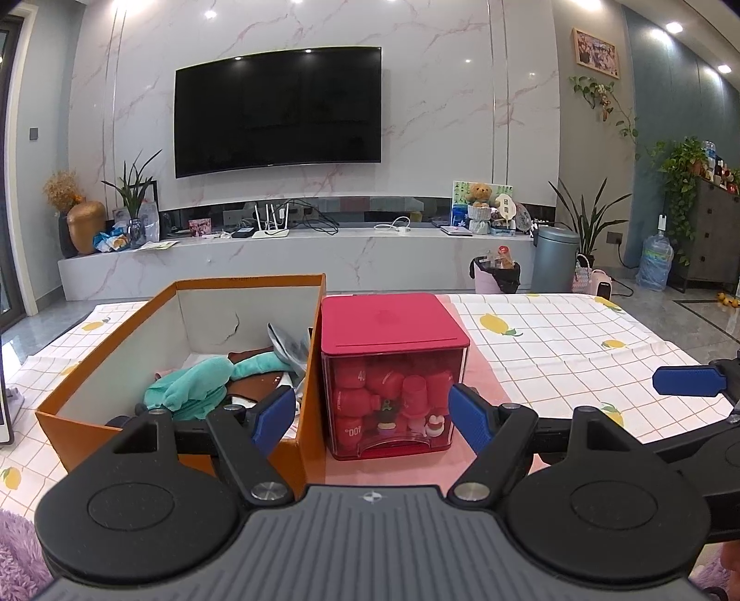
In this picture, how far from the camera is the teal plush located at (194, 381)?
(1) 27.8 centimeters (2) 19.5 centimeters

(1)

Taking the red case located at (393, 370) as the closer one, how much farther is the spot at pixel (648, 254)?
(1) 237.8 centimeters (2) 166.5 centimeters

(2)

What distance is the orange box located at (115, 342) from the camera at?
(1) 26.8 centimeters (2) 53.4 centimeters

(1)

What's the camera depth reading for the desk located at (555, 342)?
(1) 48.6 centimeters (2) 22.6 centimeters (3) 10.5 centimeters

(1)

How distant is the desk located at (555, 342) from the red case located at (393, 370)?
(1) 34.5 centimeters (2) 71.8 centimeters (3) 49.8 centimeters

(1)

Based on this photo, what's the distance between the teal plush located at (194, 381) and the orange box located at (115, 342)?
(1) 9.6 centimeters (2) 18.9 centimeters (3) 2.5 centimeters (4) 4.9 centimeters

(1)

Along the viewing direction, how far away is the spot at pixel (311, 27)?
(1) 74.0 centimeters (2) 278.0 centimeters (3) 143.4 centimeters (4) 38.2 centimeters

(3)

